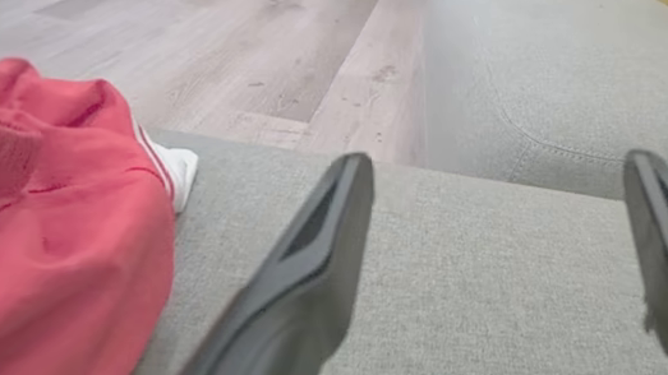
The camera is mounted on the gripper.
depth check: the surface at (9, 232) beyond the surface at (321, 97)? Yes or no? -> No.
Verify: the surface at (492, 47) has smaller depth from the camera than the surface at (371, 80). Yes or no? -> Yes.
For this image, is the surface at (346, 181) less than 6.8in away from the camera? Yes or no? -> Yes.
quick check: the surface at (590, 225) or the surface at (537, 83) closer to cam? -> The surface at (590, 225).
Estimate the real-world distance between the surface at (9, 232) and the surface at (492, 47). -> 28.0in.
